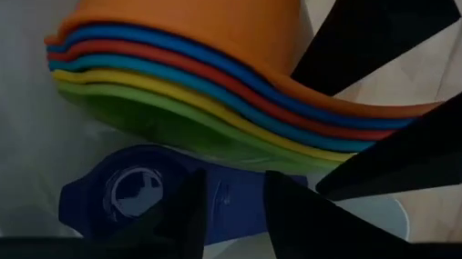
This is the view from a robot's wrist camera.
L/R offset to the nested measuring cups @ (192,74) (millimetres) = left by 15
